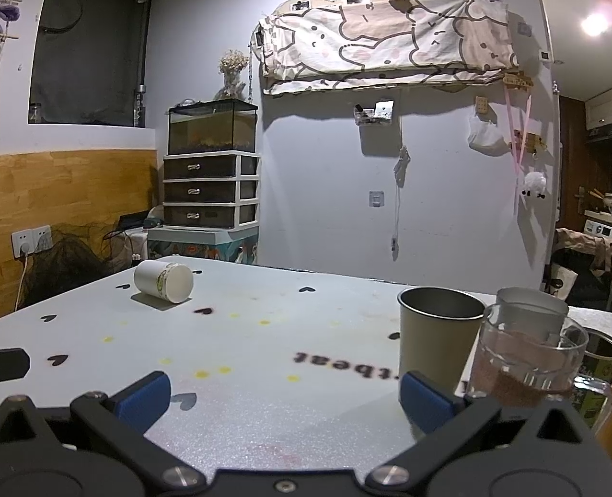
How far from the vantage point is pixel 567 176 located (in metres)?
2.63

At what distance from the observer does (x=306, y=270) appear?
141.8cm

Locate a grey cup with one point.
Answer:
[534,303]

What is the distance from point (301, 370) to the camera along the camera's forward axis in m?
0.37

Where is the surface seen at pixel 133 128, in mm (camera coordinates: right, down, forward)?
(-767, -565, 1420)

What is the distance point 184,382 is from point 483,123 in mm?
1208

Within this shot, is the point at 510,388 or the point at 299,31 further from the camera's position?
the point at 299,31

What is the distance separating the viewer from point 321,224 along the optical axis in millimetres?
1371

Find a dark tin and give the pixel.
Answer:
(597, 365)

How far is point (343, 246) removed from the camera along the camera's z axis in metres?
1.35

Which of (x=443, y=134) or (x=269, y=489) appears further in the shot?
(x=443, y=134)

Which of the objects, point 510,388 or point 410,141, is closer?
point 510,388

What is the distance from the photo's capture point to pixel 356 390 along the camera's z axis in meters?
0.34

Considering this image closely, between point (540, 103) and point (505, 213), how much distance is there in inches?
17.12

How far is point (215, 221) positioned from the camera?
126.3 cm

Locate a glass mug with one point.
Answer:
(530, 361)

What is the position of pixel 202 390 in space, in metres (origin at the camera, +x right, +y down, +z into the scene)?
(-0.103, 0.140, 0.322)

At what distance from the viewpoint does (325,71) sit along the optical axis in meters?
1.20

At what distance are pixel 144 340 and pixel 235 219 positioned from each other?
2.871 feet

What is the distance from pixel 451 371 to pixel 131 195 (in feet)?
4.93

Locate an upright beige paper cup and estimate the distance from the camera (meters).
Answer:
(439,337), 0.269 meters
